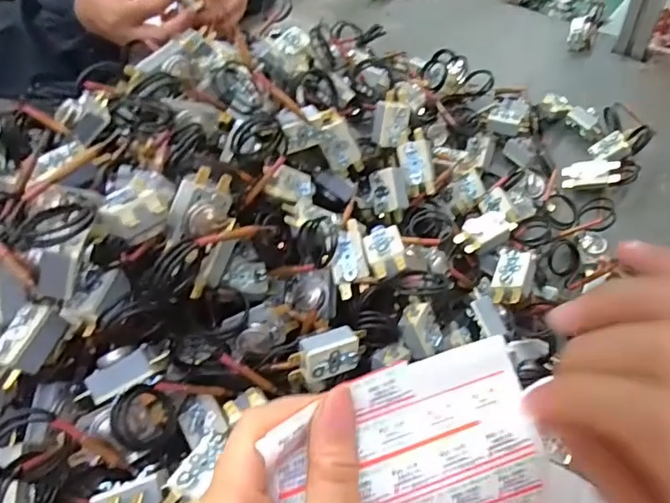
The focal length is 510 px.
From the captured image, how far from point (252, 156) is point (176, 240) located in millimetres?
119

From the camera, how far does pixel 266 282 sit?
0.425 metres

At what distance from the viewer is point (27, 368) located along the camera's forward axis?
13.09 inches

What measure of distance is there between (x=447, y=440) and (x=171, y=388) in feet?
0.700

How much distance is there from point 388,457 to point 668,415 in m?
0.105

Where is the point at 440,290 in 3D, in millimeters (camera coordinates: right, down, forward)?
(92, 33, 430)

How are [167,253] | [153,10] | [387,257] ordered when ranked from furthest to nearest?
[153,10], [387,257], [167,253]

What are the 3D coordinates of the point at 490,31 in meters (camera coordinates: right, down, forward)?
(0.230, -0.322, 0.724)

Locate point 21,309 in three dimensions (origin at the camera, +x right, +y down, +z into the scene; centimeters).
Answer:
(-18.9, 3.6, 35.0)

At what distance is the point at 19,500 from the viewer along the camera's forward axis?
0.335m

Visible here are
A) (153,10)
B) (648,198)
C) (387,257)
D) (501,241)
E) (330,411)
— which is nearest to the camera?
(330,411)

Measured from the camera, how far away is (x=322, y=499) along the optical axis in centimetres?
18.2

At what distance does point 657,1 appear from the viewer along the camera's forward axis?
24.25 inches

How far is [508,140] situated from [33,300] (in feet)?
1.584

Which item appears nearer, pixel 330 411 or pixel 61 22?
pixel 330 411

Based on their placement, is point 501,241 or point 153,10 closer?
point 501,241

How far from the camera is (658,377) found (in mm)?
133

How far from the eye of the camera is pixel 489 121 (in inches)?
23.34

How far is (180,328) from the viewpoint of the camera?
356 mm

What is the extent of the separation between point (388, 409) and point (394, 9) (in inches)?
29.66

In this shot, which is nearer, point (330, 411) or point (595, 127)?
point (330, 411)

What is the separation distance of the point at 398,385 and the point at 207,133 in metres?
0.268

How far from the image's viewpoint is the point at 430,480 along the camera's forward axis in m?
0.199
